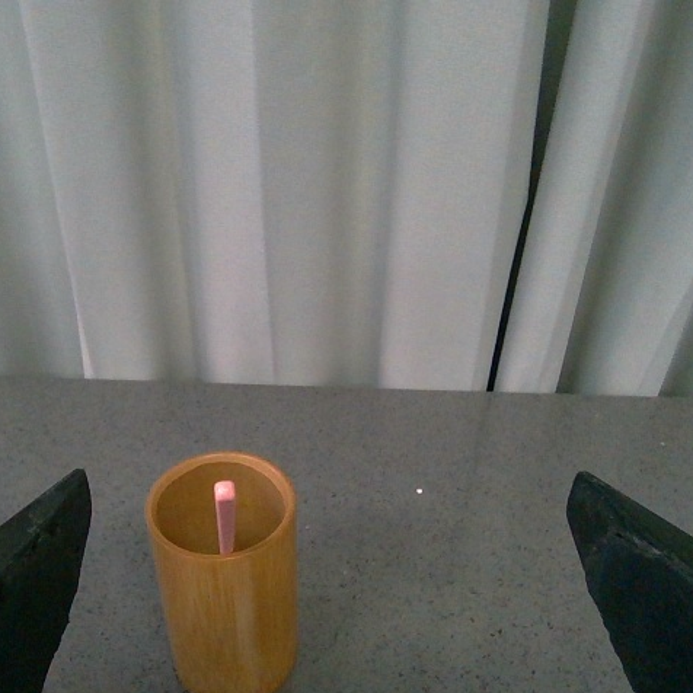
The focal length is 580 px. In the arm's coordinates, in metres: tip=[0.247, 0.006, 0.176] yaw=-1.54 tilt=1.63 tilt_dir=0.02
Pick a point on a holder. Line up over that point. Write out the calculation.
Holder: at (222, 581)
Going straight down, the gripper lands: below the picture
Error right in the picture: about -0.036 m
Error up in the picture: about 0.122 m
Picture right, in the arm's axes = (cos(yaw), sin(yaw)) = (cos(-1.54), sin(-1.54)) = (0.031, -1.000)
Picture up, in the arm's axes = (-sin(yaw), cos(yaw)) = (1.000, 0.031)
Move = error right * picture right + error up * picture up = -0.036 * (0.031, -1.000) + 0.122 * (1.000, 0.031) = (0.121, 0.040) m
Goal = tip + move = (0.247, 0.006) + (0.121, 0.040) = (0.368, 0.046) m
Length of the move = sqrt(0.121^2 + 0.040^2) = 0.127 m
Lined up to begin with (within 0.02 m)? 0.127 >= 0.02, so no
